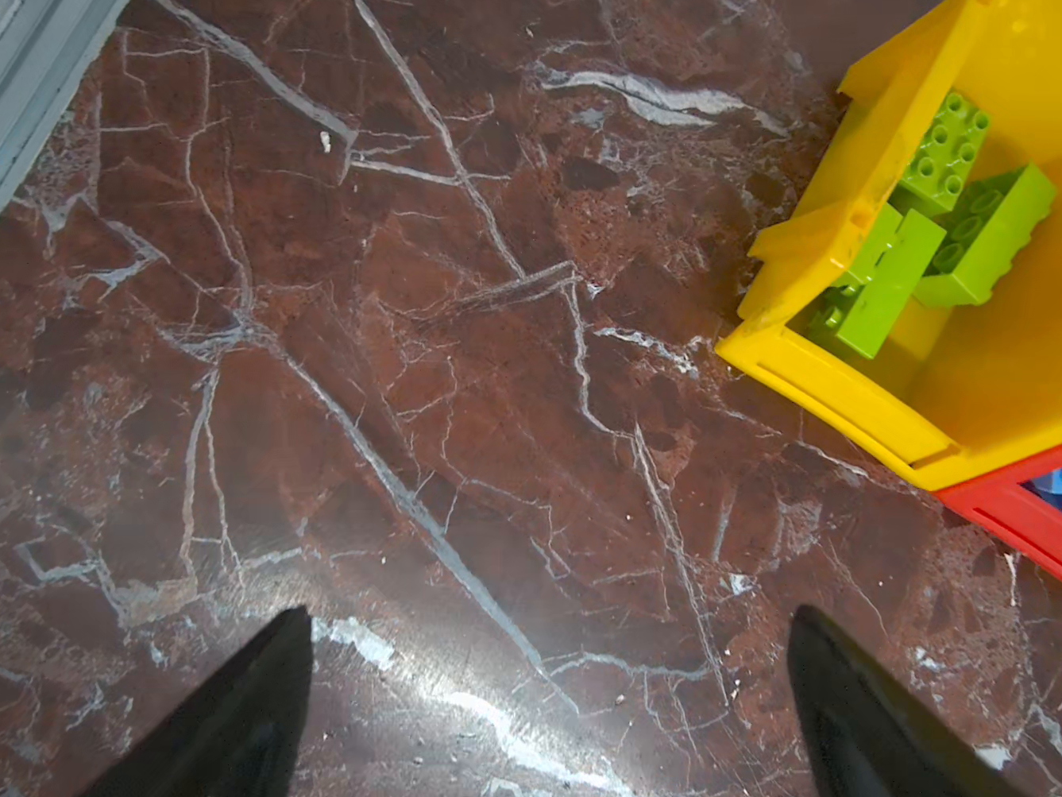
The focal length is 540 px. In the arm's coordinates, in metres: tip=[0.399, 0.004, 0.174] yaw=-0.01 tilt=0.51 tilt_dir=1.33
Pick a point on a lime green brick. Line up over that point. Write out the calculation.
Lime green brick: at (856, 313)
Where the gripper would land: (501, 461)
Offset right in the image ≈ 0.155 m
Offset up in the image ≈ 0.063 m
Image right, in the arm's axes = (cos(yaw), sin(yaw)) = (cos(-0.01), sin(-0.01)) = (1.000, -0.010)
Image up, in the arm's axes = (-sin(yaw), cos(yaw)) = (0.010, 1.000)
Move = offset right · image right + offset up · image up = 0.155 · (1.000, -0.010) + 0.063 · (0.010, 1.000) = (0.156, 0.061) m
Goal = tip + move = (0.399, 0.004) + (0.156, 0.061) = (0.555, 0.065) m
Distance to move = √(0.156² + 0.061²) = 0.168 m
Lined up to begin with (within 0.02 m)? 0.168 ≥ 0.02, so no
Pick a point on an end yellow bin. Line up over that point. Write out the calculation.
End yellow bin: at (983, 386)
Where the gripper would land: (501, 461)
Offset right in the image ≈ 0.214 m
Offset up in the image ≈ 0.032 m
Image right, in the arm's axes = (cos(yaw), sin(yaw)) = (cos(-0.01), sin(-0.01)) = (1.000, -0.010)
Image up, in the arm's axes = (-sin(yaw), cos(yaw)) = (0.010, 1.000)
Move = offset right · image right + offset up · image up = 0.214 · (1.000, -0.010) + 0.032 · (0.010, 1.000) = (0.214, 0.030) m
Goal = tip + move = (0.399, 0.004) + (0.214, 0.030) = (0.613, 0.034) m
Distance to move = √(0.214² + 0.030²) = 0.216 m
Lined up to begin with (within 0.02 m)? 0.216 ≥ 0.02, so no
